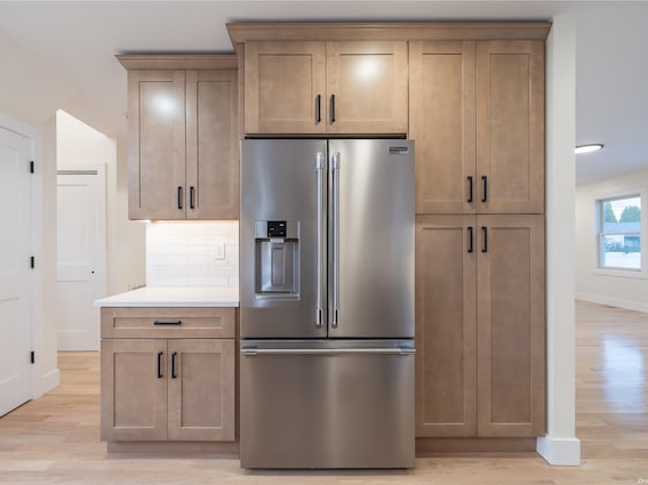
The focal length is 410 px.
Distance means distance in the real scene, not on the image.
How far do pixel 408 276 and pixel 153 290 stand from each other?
6.04ft

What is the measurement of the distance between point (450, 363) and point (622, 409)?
1.82 metres

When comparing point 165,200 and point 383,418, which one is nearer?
point 383,418

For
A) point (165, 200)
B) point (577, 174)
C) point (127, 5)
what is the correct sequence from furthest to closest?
point (577, 174), point (165, 200), point (127, 5)

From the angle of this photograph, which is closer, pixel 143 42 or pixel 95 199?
pixel 143 42

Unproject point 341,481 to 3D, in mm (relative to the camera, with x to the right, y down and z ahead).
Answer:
(90, 1266, 2193)

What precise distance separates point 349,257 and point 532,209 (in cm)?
112

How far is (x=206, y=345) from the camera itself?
2371mm

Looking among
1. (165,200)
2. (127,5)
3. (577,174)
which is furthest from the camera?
(577,174)

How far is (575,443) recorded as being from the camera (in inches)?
93.7

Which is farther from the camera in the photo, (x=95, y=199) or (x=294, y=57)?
(x=95, y=199)

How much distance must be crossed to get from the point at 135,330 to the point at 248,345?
2.30 ft

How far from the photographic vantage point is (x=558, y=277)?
93.5 inches

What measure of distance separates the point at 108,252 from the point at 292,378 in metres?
3.31

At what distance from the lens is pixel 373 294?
2238 mm

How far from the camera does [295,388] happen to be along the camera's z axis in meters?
2.22

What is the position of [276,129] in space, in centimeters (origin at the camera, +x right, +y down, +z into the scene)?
(-28, -65, 237)

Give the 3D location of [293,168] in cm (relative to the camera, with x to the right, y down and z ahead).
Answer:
(-17, -40, 222)

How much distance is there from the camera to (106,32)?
2406 mm

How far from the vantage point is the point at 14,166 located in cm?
303

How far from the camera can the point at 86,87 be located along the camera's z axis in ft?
10.5

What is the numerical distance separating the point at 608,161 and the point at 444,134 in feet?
18.6

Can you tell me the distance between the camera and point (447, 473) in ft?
7.50
